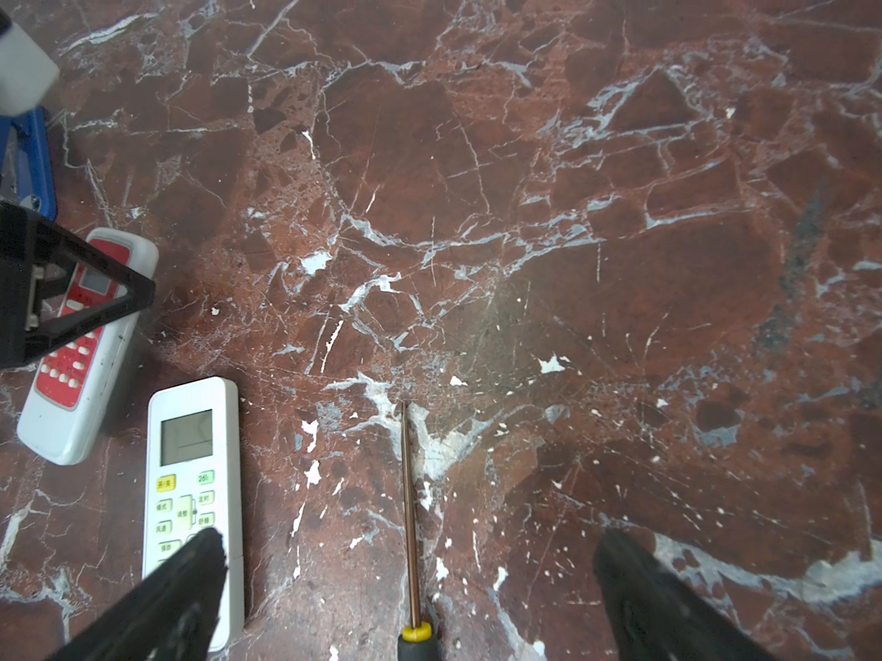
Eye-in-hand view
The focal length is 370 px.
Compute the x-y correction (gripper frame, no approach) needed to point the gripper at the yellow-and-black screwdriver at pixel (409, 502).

Right by 0.4 cm and down by 6.9 cm

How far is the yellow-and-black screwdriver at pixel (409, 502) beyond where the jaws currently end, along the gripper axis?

Around 7.1 cm

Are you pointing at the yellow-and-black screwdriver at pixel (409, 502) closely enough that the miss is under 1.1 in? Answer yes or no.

No

